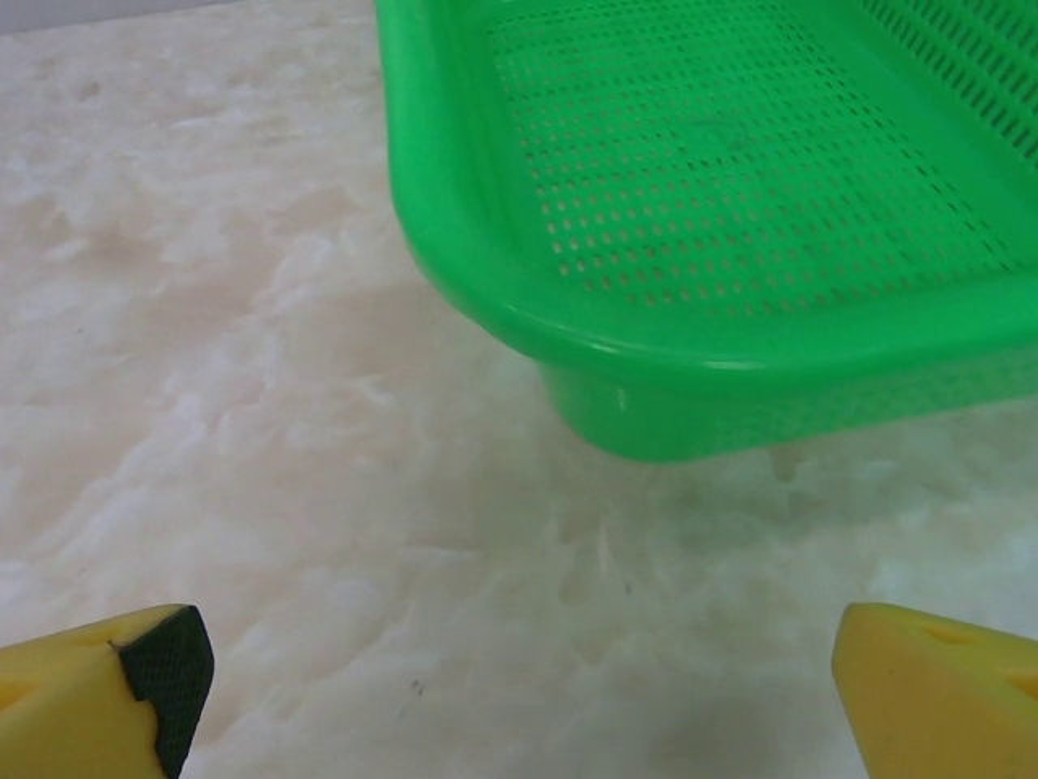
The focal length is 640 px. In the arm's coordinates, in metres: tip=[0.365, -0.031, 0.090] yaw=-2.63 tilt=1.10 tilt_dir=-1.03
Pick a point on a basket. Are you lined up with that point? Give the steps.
Basket: pixel (748, 223)
Going straight down, the gripper lands at: (540, 731)
Error right in the image ≈ 0.086 m
Error up in the image ≈ 0.179 m
Image right, in the arm's axes = (cos(yaw), sin(yaw)) = (cos(-2.63), sin(-2.63)) = (-0.872, -0.490)
Image up, in the arm's axes = (-sin(yaw), cos(yaw)) = (0.490, -0.872)
Move = error right × image right + error up × image up = 0.086 × (-0.872, -0.490) + 0.179 × (0.490, -0.872) = (0.013, -0.198) m
New position = tip + move = (0.365, -0.031) + (0.013, -0.198) = (0.378, -0.229) m
Length of the move = √(0.013² + (-0.198)²) = 0.198 m
Lined up (within 0.02 m)? 0.198 ≥ 0.02, so no
